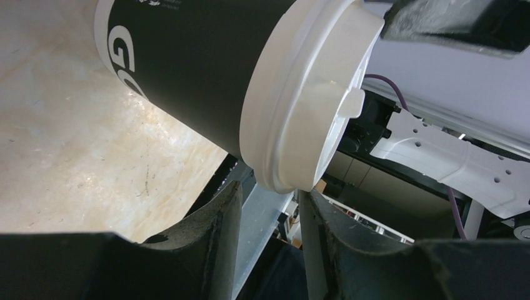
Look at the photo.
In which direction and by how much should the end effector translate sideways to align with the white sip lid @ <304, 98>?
Roughly 0.4 in right.
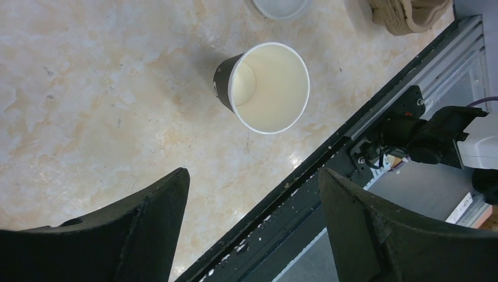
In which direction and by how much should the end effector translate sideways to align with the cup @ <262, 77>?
Roughly 0.5 in right.
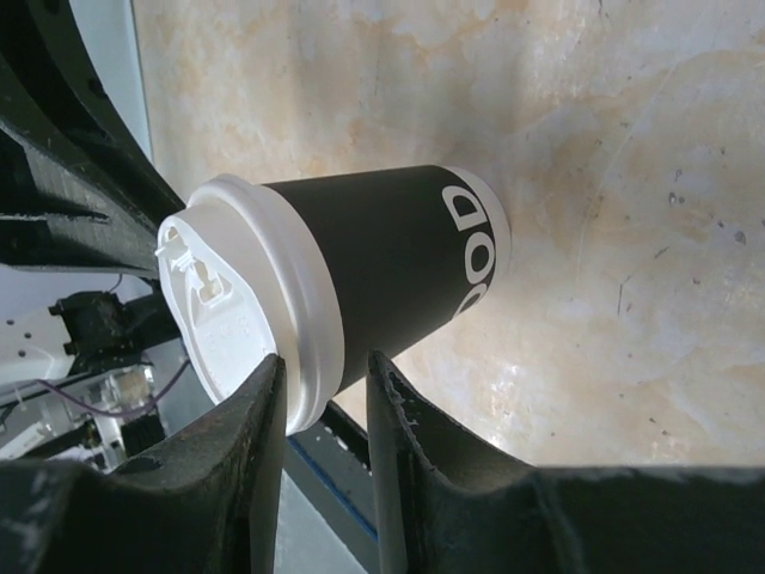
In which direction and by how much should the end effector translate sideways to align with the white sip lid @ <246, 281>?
Roughly 0.9 in left.
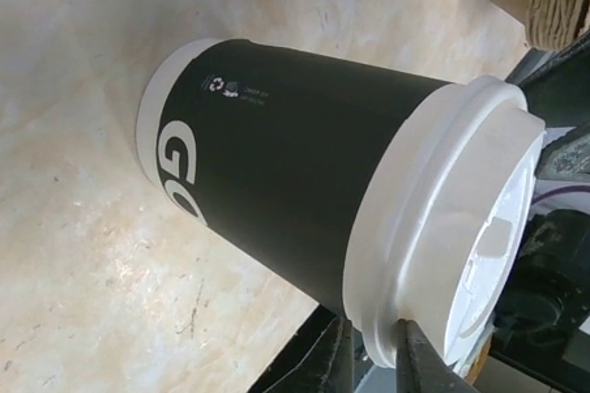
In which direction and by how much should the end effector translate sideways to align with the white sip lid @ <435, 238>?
Roughly 0.6 in right.
